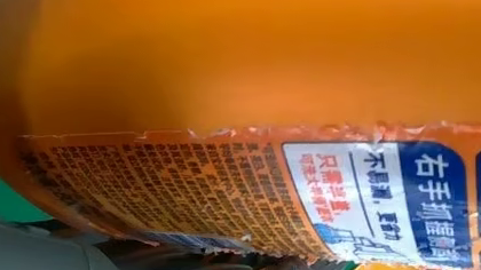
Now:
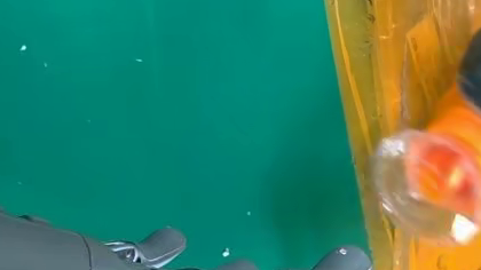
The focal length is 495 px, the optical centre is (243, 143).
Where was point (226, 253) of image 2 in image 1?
hidden
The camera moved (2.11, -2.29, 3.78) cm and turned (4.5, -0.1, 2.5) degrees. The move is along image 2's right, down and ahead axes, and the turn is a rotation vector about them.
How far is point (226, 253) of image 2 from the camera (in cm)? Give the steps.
Same point in image 1: hidden, so can't triangulate
Estimated depth ≈ 26.6 cm
